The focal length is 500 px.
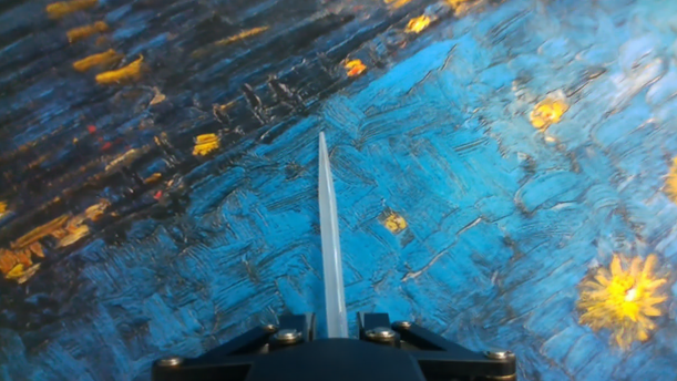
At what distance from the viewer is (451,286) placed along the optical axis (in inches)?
11.48

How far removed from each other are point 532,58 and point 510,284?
148 mm

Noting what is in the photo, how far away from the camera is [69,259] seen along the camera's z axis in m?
0.272

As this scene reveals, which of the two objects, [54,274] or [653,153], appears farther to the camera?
[653,153]

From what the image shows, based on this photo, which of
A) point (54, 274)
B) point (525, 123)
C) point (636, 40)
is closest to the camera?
point (54, 274)

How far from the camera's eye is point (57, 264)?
27.1 cm

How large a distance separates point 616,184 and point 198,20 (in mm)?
280

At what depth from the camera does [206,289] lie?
27.6 centimetres

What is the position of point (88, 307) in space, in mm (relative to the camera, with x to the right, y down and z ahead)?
(-132, 62, 268)

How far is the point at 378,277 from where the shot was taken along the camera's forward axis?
0.288m

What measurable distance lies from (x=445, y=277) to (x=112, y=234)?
18.9cm

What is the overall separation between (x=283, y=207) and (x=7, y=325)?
154 millimetres

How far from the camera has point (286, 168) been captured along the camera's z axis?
295 millimetres

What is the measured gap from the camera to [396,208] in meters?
0.298

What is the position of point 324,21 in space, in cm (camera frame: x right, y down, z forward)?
(-0.9, -10.8, 31.8)

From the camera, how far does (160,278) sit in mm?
275

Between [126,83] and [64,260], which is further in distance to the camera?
[126,83]

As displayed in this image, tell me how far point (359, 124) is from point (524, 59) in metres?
0.120

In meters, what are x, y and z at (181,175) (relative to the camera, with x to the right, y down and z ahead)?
(-0.090, -0.009, 0.288)

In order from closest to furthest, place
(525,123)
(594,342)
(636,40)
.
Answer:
1. (594,342)
2. (525,123)
3. (636,40)

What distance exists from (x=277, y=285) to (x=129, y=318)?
0.079 metres

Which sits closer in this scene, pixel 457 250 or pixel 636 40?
pixel 457 250

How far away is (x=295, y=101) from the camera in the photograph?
1.000 feet
